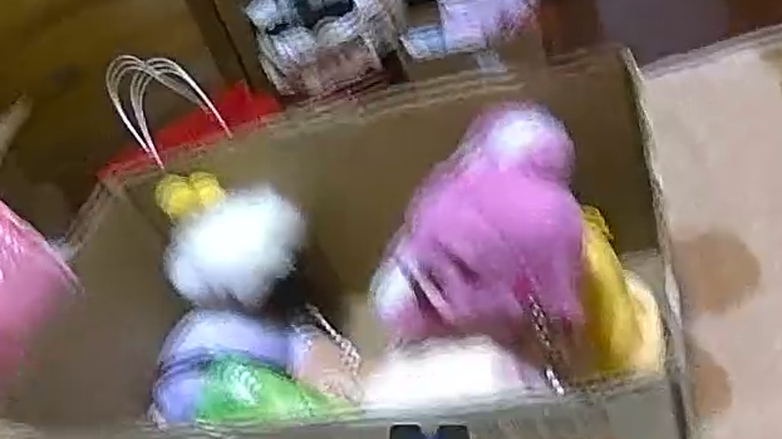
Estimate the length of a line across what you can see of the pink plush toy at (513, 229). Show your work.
True span ≈ 4.9 cm
Edge pixels: (404, 226), (584, 232)
Apparent span = √((584 - 404)² + (232 - 226)²) = 180 px
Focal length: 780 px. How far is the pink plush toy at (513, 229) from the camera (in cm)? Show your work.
Distance = focal length × true span / apparent span = 780 × 4.9 / 180 = 21.2 cm
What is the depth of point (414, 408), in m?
0.196
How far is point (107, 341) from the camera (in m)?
0.323
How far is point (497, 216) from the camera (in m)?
0.200
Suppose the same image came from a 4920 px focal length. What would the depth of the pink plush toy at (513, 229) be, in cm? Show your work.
Distance = focal length × true span / apparent span = 4920 × 4.9 / 180 = 133.9 cm
